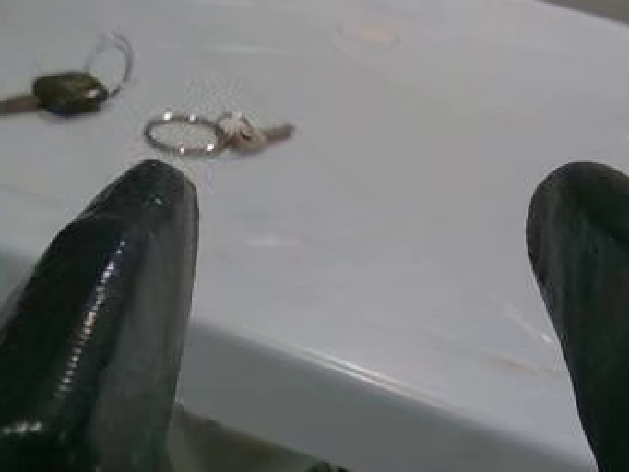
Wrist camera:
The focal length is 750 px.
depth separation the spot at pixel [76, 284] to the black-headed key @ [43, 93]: 27.6 cm
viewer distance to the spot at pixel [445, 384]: 24.6 cm
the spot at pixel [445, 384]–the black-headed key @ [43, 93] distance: 22.6 cm
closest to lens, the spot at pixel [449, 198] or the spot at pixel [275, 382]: The spot at pixel [275, 382]
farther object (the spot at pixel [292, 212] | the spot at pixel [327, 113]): The spot at pixel [327, 113]
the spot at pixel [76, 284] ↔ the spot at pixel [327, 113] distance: 36.0 cm
